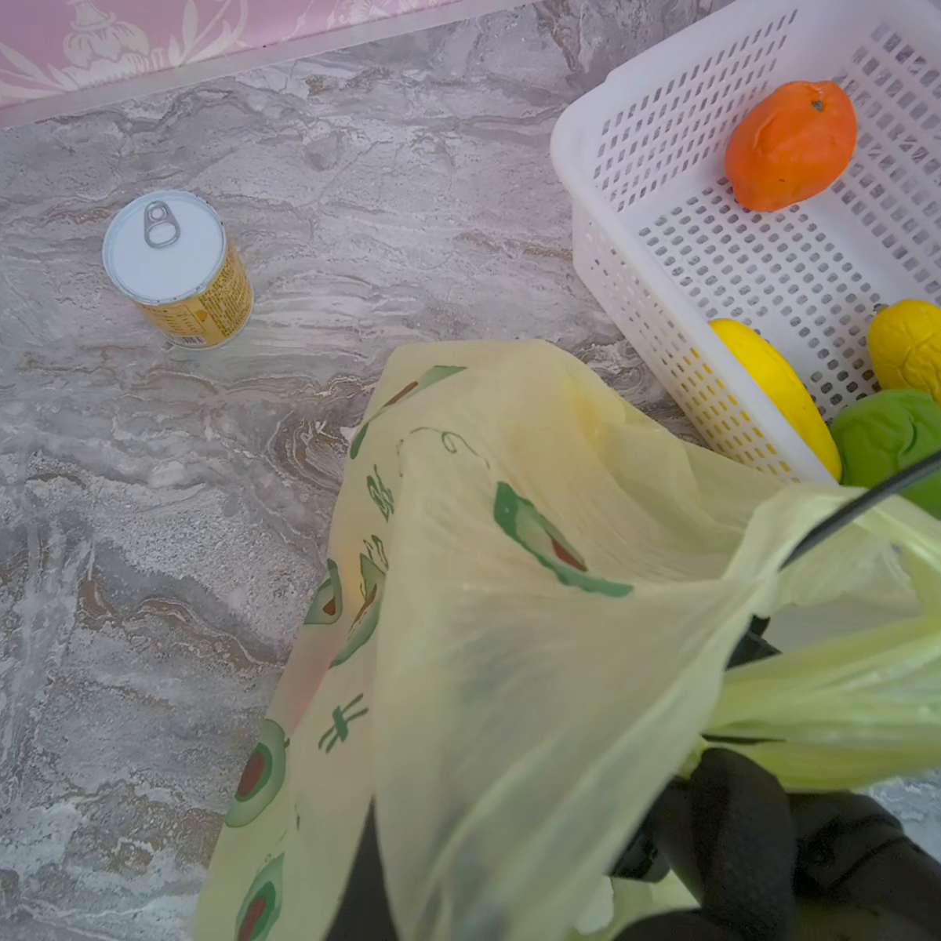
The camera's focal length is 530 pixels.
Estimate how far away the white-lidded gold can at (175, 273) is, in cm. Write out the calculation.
Real size ≈ 6.9 cm
Opposite edges: (141, 308), (223, 227)
Size in pixels = √((223 - 141)² + (308 - 227)²) = 115 px
Distance = focal length × real size / size in pixels = 530 × 6.9 / 115 = 31.8 cm
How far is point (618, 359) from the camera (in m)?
0.383
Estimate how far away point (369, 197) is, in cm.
41.0
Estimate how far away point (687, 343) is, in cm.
29.8
